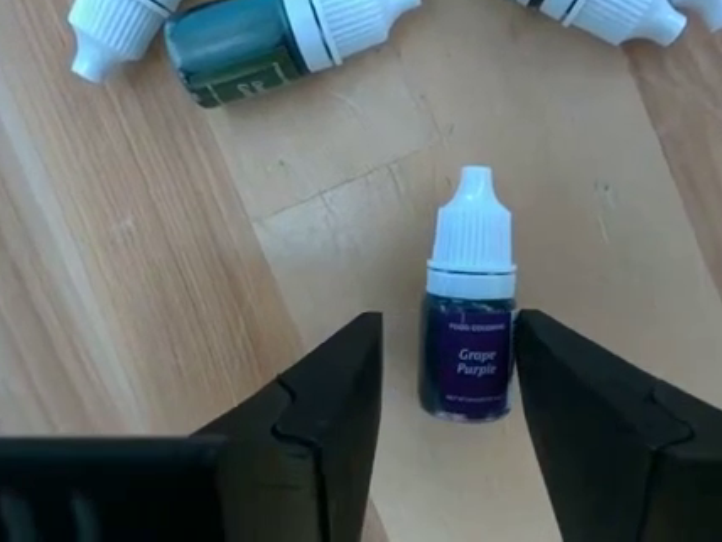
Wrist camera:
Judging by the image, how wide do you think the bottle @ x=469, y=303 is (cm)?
Roughly 1.6 centimetres
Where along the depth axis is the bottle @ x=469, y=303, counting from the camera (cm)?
Roughly 10.1 centimetres
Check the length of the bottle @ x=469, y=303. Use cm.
Roughly 4.8 centimetres
